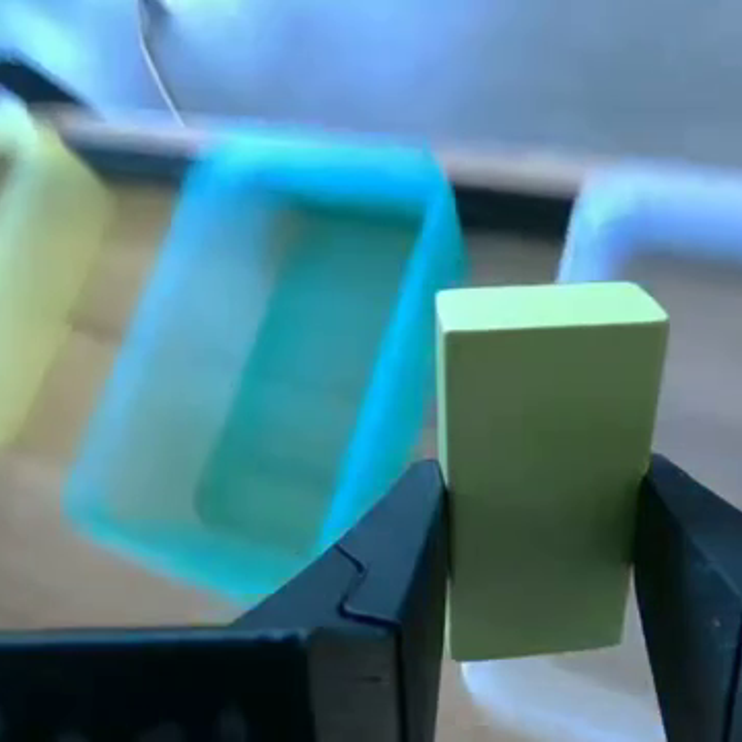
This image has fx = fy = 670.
- In normalised coordinates running from -1 at the left edge to +1 at the right edge, is the light green block located at (549,349)'s horizontal coordinate negative or positive?
= positive
- Should someone behind the camera, looking the same way, grab the teal bin located at (252,435) with their left or right hand if they want to reach across their body?
= right
- Is a left pan the correct fix for the light green block located at (549,349) being off-centre?
= no
